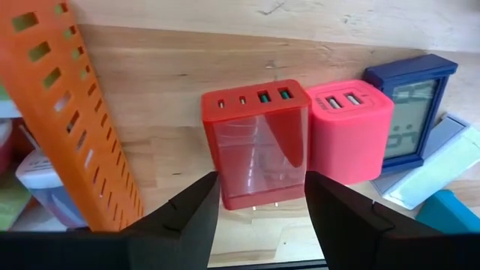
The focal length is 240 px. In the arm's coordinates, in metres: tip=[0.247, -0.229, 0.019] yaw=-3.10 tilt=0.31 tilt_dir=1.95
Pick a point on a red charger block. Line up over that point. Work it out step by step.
Red charger block: at (255, 139)
Where the gripper would land: (263, 175)
Gap right in the image ≈ -0.004 m
Gap up in the image ≈ 0.020 m
Image right, in the arm's axes = (cos(yaw), sin(yaw)) = (cos(-3.10), sin(-3.10)) = (-0.999, -0.042)
Image up, in the arm's axes = (-sin(yaw), cos(yaw)) = (0.042, -0.999)
Move = gap right * image right + gap up * image up = -0.004 * (-0.999, -0.042) + 0.020 * (0.042, -0.999) = (0.005, -0.020) m
New position = tip + move = (0.247, -0.229) + (0.005, -0.020) = (0.252, -0.249) m
Length of the move = sqrt(0.005^2 + (-0.020)^2) = 0.021 m
Lined up already (within 0.02 m)? 0.021 >= 0.02, so no
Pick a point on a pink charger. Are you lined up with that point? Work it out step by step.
Pink charger: at (349, 131)
Where the gripper would land: (263, 175)
Gap right in the image ≈ 0.033 m
Gap up in the image ≈ 0.025 m
Image right, in the arm's axes = (cos(yaw), sin(yaw)) = (cos(-3.10), sin(-3.10)) = (-0.999, -0.042)
Image up, in the arm's axes = (-sin(yaw), cos(yaw)) = (0.042, -0.999)
Move = gap right * image right + gap up * image up = 0.033 * (-0.999, -0.042) + 0.025 * (0.042, -0.999) = (-0.032, -0.026) m
New position = tip + move = (0.247, -0.229) + (-0.032, -0.026) = (0.215, -0.255) m
Length of the move = sqrt((-0.032)^2 + (-0.026)^2) = 0.041 m
Lined up (within 0.02 m)? 0.041 >= 0.02, so no
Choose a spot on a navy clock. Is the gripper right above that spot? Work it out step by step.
Navy clock: at (412, 112)
Where the gripper would land: (263, 175)
Gap right in the image ≈ 0.077 m
Gap up in the image ≈ 0.019 m
Image right, in the arm's axes = (cos(yaw), sin(yaw)) = (cos(-3.10), sin(-3.10)) = (-0.999, -0.042)
Image up, in the arm's axes = (-sin(yaw), cos(yaw)) = (0.042, -0.999)
Move = gap right * image right + gap up * image up = 0.077 * (-0.999, -0.042) + 0.019 * (0.042, -0.999) = (-0.076, -0.022) m
New position = tip + move = (0.247, -0.229) + (-0.076, -0.022) = (0.171, -0.251) m
Length of the move = sqrt((-0.076)^2 + (-0.022)^2) = 0.079 m
Lined up (within 0.02 m)? 0.079 >= 0.02, so no
